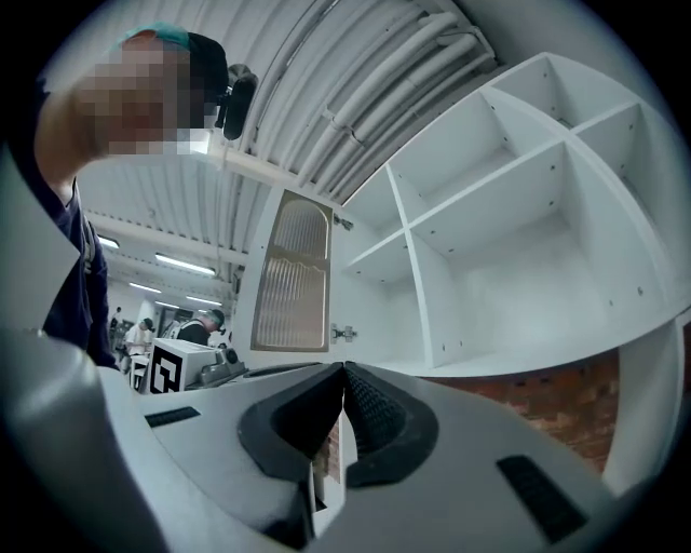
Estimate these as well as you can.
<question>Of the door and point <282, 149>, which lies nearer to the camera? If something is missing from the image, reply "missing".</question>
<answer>the door</answer>
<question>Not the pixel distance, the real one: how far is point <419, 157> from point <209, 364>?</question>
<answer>about 29 in</answer>
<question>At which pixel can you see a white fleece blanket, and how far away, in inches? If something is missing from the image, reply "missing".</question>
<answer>missing</answer>
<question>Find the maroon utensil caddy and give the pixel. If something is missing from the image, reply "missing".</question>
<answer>missing</answer>
